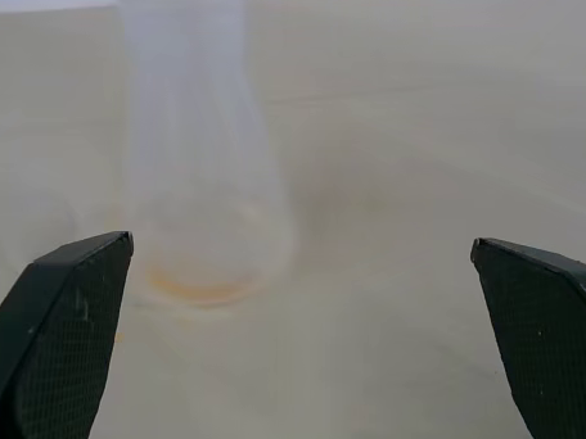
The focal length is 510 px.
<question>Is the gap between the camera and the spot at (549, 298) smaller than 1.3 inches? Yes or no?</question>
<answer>No.</answer>
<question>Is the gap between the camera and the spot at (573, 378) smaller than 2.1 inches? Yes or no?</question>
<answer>No.</answer>
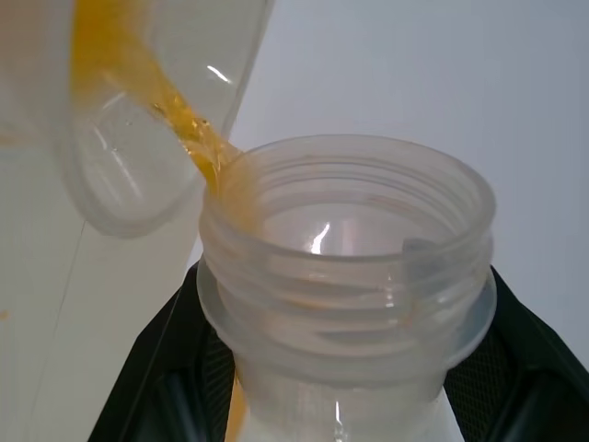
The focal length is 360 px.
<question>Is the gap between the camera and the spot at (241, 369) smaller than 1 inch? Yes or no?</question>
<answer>No.</answer>
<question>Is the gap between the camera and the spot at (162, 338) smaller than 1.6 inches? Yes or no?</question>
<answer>No.</answer>
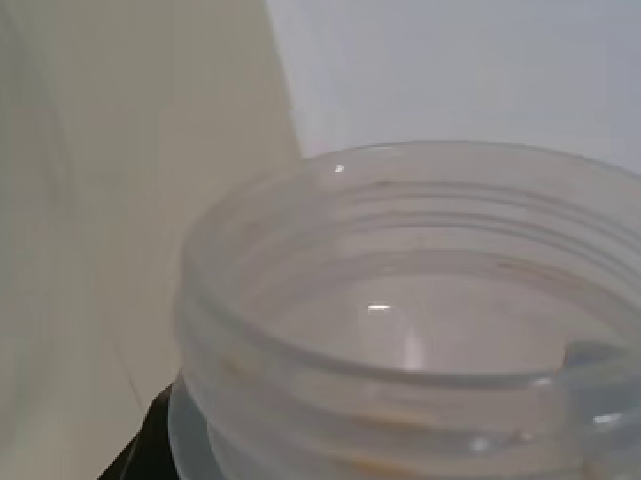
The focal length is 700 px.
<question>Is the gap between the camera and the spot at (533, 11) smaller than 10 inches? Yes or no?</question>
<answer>No.</answer>
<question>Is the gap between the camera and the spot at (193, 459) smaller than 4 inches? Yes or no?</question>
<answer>Yes.</answer>
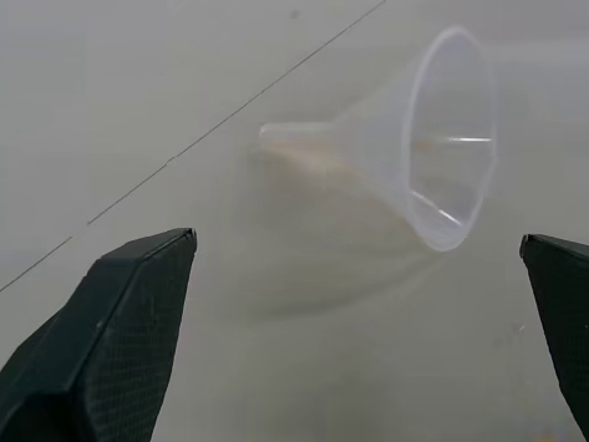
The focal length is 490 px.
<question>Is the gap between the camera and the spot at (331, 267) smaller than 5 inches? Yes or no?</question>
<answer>No.</answer>
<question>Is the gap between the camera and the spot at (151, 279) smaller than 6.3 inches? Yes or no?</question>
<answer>Yes.</answer>
